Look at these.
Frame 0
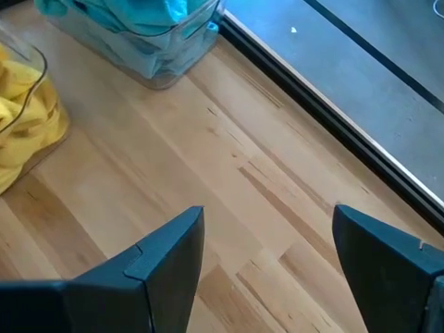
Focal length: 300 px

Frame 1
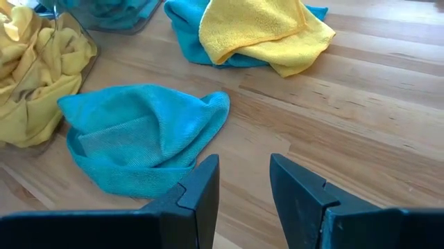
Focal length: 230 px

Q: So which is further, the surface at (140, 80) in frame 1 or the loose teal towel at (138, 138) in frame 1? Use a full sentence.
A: Comparing the loose teal towel at (138, 138) in frame 1 and the surface at (140, 80) in frame 1, the more distant object is the surface at (140, 80) in frame 1.
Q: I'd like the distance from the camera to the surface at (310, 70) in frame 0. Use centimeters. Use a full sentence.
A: Judging by eye, the surface at (310, 70) in frame 0 is 159.5 cm from the camera.
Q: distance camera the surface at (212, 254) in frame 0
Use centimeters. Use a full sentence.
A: The surface at (212, 254) in frame 0 is at a depth of 34.0 cm.
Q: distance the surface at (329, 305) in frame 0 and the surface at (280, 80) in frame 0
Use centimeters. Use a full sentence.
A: Going straight from the surface at (329, 305) in frame 0 to the surface at (280, 80) in frame 0 covers 30.5 cm.
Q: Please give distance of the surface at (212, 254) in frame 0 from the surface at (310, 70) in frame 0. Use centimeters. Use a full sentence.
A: The vector from the surface at (212, 254) in frame 0 to the surface at (310, 70) in frame 0 has a length of 148.4 cm.
